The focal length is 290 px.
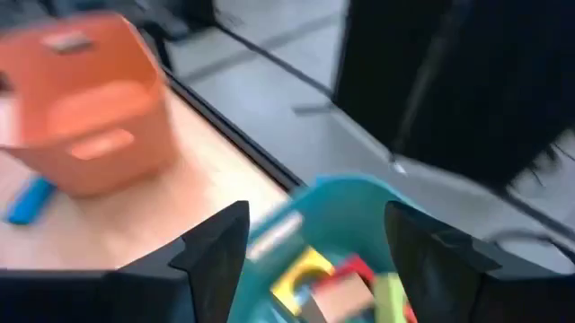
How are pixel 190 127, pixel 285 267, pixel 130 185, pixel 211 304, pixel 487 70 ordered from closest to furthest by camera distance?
pixel 211 304
pixel 285 267
pixel 130 185
pixel 190 127
pixel 487 70

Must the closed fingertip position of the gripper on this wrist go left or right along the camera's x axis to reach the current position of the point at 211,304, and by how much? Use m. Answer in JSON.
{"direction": "left", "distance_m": 0.030}

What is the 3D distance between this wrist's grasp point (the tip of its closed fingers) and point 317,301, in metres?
0.178

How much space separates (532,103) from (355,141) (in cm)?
77.6

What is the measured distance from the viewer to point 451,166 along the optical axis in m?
1.377

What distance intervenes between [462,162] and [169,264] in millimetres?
1513

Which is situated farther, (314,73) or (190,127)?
(314,73)

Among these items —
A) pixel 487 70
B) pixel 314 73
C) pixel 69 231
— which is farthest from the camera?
pixel 314 73

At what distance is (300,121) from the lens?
1712 millimetres

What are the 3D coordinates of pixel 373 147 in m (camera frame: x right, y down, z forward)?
(0.452, -0.081, 1.580)

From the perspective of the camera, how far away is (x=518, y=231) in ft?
4.126

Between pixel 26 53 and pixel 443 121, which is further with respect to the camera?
pixel 443 121

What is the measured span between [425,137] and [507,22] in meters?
0.548

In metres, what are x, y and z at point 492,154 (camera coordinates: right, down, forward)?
(0.863, -0.033, 1.228)

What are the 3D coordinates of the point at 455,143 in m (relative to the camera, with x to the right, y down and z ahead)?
(0.734, -0.086, 1.280)

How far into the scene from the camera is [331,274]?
0.288 m

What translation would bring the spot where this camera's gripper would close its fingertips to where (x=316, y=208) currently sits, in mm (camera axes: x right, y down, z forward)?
(14, 24, 159)

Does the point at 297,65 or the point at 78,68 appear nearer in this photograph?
the point at 78,68

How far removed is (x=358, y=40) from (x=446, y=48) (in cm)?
44.9

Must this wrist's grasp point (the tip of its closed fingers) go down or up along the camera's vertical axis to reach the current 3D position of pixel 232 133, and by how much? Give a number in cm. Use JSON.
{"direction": "up", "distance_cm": 6.2}

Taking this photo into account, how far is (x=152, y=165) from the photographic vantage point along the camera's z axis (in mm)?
376

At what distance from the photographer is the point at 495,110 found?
109.9 cm

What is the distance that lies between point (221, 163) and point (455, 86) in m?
1.066

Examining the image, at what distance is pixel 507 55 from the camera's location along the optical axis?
3.167ft

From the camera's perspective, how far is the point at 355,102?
1613mm

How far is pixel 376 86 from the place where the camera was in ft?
4.659

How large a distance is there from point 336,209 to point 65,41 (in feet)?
1.558
